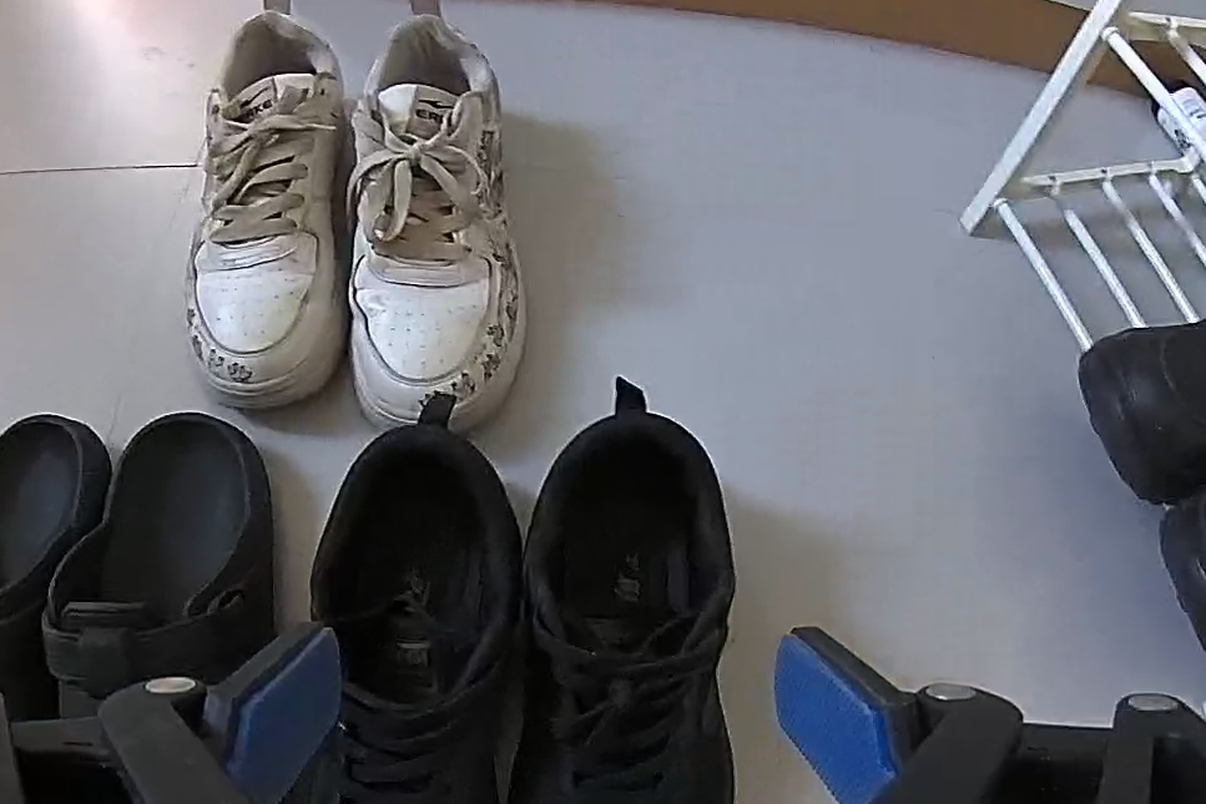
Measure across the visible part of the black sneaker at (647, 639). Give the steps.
Physical size ≈ 8.5 cm
Opposite edges: (529, 639), (724, 640)
Apparent size = √((724 − 529)² + (640 − 639)²) = 195 px
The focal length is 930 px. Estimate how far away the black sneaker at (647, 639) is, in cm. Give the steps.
Depth = focal length × physical size ÷ apparent size = 930 × 8.5 ÷ 195 = 40.5 cm
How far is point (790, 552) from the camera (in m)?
0.528
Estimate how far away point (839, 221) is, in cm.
65.7
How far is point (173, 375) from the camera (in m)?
0.562
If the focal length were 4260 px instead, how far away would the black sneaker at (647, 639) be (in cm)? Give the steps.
Depth = focal length × physical size ÷ apparent size = 4260 × 8.5 ÷ 195 = 185.7 cm
